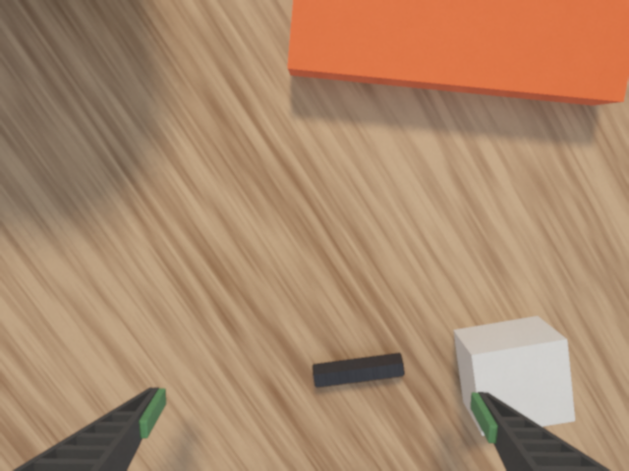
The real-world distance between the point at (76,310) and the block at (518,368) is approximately 15.0 centimetres.
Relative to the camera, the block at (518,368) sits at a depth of 16.5 centimetres.
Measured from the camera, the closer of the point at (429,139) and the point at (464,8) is the point at (464,8).
